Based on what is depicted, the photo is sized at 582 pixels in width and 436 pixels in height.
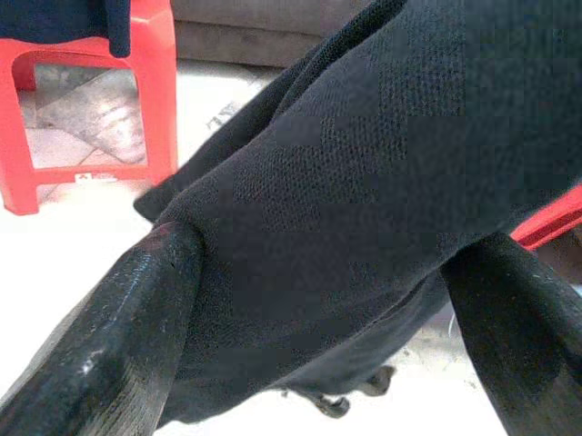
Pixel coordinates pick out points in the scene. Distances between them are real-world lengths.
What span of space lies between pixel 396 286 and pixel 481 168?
0.102 feet

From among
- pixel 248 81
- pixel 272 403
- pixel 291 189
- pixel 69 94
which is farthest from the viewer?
pixel 248 81

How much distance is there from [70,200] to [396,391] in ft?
2.423

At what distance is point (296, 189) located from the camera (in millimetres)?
79

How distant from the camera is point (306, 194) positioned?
3.10 inches

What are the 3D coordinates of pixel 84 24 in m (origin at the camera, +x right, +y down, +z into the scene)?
(-0.257, -0.232, 0.431)

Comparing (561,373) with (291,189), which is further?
(291,189)

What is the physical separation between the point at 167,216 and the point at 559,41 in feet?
0.305

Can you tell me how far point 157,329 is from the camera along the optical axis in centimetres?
6.8

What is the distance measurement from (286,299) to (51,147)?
0.905 meters

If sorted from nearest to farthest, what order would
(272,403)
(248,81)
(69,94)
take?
1. (272,403)
2. (69,94)
3. (248,81)

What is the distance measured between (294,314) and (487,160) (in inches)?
2.32

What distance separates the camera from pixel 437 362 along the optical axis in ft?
2.165

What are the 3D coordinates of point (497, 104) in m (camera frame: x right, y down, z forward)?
(0.033, -0.019, 0.062)

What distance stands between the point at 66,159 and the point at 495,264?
919 millimetres

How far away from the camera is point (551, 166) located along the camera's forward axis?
69mm

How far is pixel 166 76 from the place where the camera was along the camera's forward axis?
0.571 meters

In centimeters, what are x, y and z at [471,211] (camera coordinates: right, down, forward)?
(3.2, -0.1, 7.0)

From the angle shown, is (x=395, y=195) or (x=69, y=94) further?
(x=69, y=94)

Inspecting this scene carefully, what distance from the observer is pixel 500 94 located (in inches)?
2.45

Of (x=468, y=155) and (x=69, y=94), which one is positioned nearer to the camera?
(x=468, y=155)

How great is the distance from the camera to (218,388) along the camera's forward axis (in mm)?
124

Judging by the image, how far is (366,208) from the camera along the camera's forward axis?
0.075 metres
